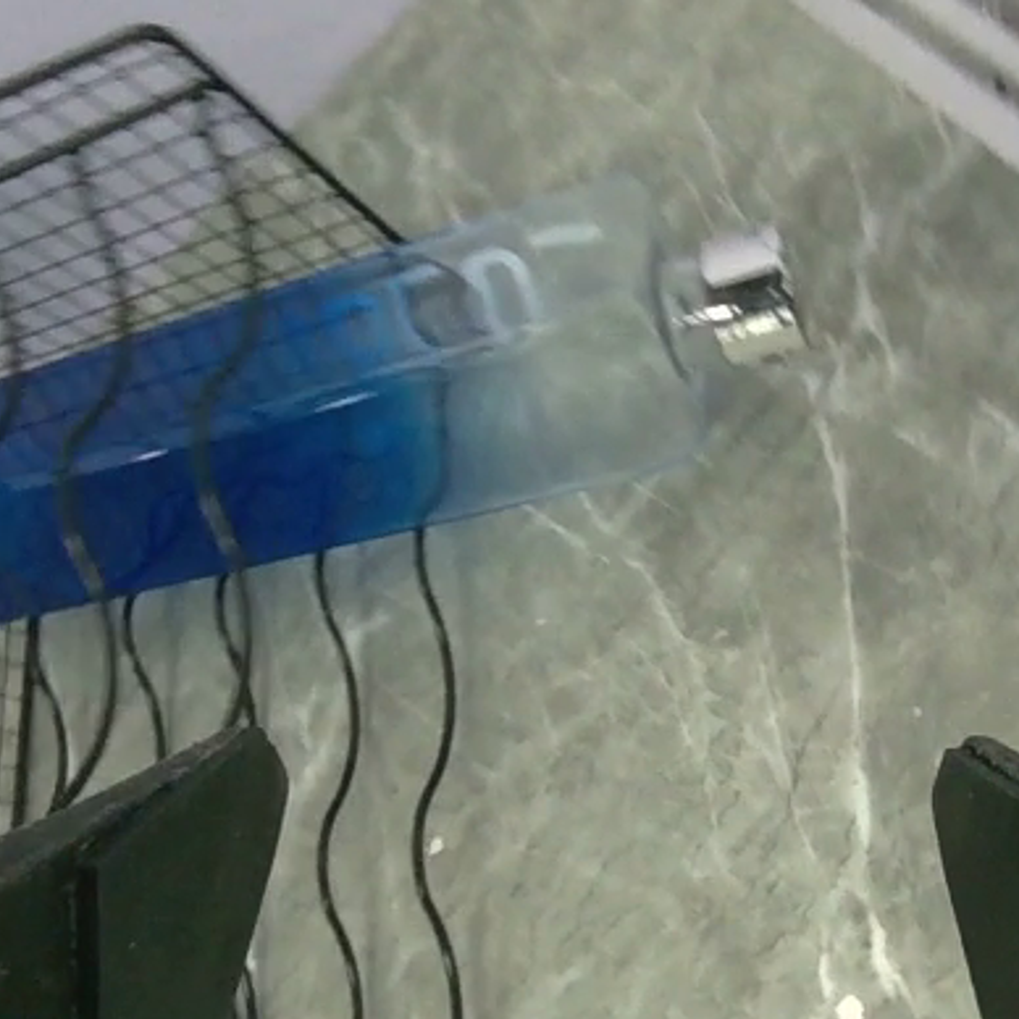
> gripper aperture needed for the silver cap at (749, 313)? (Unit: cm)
Roughly 2.6 cm.
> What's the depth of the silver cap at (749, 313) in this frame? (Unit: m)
Roughly 0.282 m from the viewpoint.
